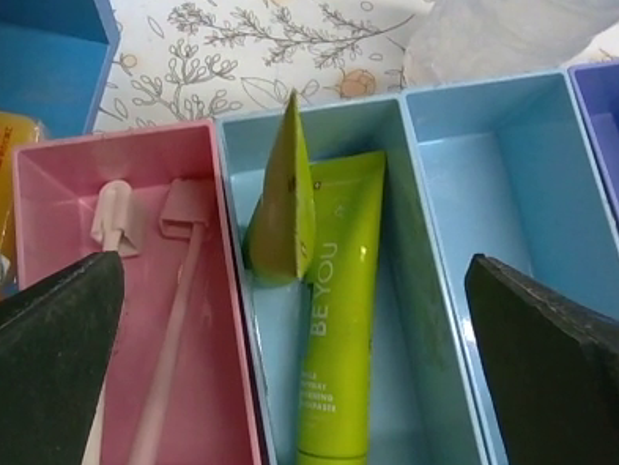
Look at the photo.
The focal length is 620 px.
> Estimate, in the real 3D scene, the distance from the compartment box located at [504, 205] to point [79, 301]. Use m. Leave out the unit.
0.243
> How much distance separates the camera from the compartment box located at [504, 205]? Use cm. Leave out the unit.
31.3
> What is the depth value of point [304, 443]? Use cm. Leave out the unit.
25.7
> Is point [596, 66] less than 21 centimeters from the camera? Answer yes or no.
no
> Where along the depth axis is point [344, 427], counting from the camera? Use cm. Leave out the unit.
25.1
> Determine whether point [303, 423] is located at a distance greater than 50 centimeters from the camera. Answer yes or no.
no
